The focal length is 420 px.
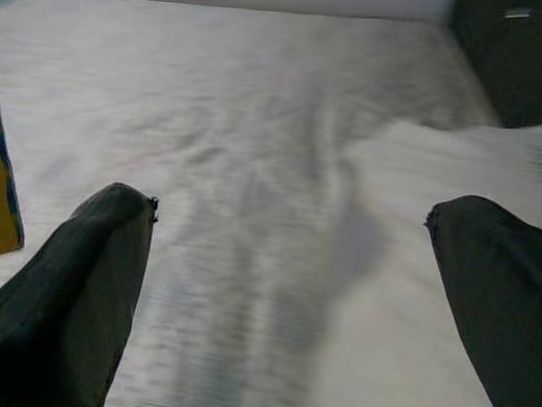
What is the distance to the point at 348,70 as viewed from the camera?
92.2 centimetres

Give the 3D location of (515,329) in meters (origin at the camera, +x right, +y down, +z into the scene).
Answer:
(0.041, 0.021, 0.074)

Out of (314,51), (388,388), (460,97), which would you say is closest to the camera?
(388,388)

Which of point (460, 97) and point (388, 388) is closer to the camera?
point (388, 388)

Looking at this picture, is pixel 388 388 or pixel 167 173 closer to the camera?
pixel 388 388

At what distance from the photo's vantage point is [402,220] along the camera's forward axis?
0.39m

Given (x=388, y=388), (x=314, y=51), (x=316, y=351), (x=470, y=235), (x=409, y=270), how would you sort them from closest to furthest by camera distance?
1. (x=470, y=235)
2. (x=388, y=388)
3. (x=409, y=270)
4. (x=316, y=351)
5. (x=314, y=51)

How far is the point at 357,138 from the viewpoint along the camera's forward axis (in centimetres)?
73.8

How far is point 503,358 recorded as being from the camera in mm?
78

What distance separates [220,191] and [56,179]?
0.24 metres

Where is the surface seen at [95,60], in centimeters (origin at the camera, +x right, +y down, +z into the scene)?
(-38.6, -31.3, 91.0)

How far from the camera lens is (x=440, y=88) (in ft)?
2.87

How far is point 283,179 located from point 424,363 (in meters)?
0.40

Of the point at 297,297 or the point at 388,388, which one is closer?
the point at 388,388

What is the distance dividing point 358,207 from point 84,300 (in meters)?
0.39

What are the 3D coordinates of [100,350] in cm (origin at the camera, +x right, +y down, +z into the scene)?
(-3.0, 2.6, 7.4)

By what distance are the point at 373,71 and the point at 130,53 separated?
21.43 inches

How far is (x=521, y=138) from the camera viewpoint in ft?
1.56

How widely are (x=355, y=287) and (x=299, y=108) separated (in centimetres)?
50.6

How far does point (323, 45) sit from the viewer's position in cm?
101.4

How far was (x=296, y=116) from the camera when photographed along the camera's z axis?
2.558 ft

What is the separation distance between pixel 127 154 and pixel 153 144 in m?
0.05

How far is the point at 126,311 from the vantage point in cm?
8.8
